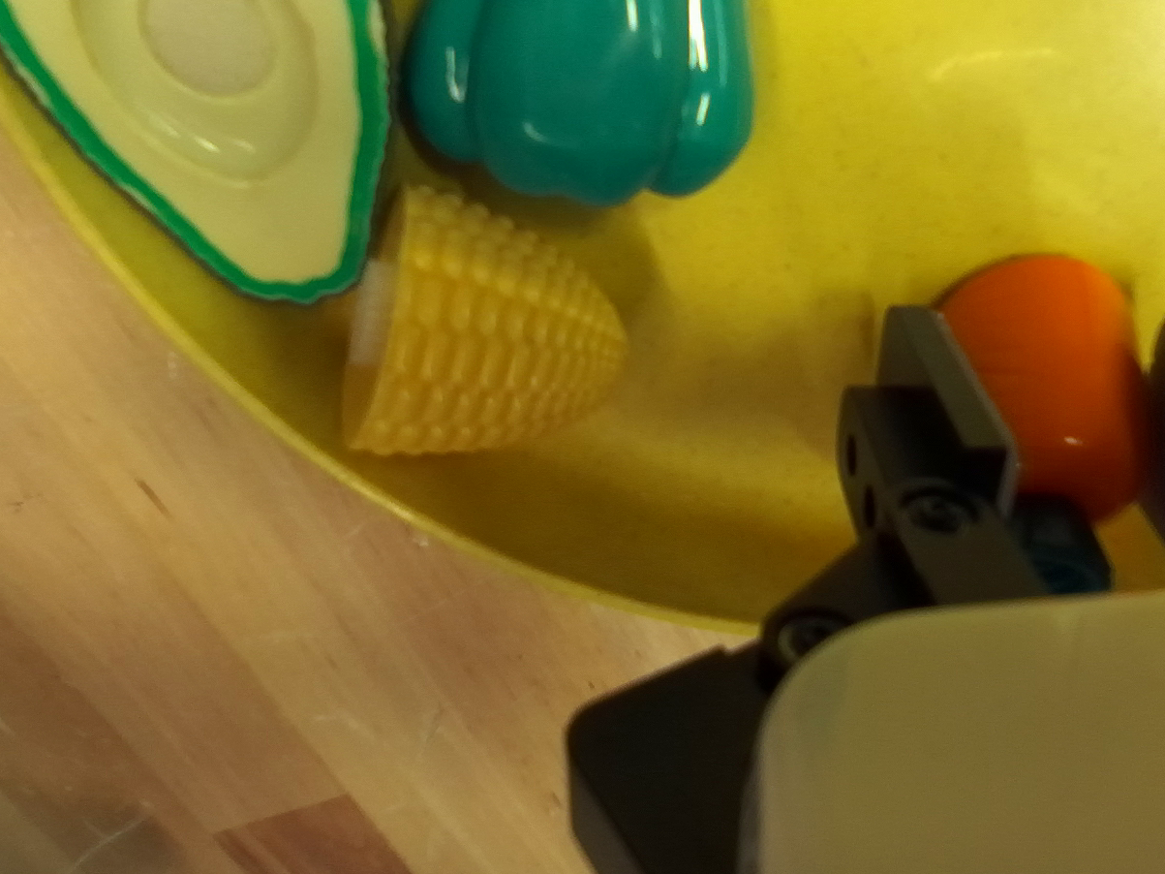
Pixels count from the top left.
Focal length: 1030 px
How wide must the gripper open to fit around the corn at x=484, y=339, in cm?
~4 cm

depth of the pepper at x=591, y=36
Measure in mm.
~124 mm

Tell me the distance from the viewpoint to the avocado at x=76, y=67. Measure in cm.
~13 cm

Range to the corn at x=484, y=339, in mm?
~135 mm

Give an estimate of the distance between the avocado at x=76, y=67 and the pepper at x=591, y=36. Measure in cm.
~6 cm

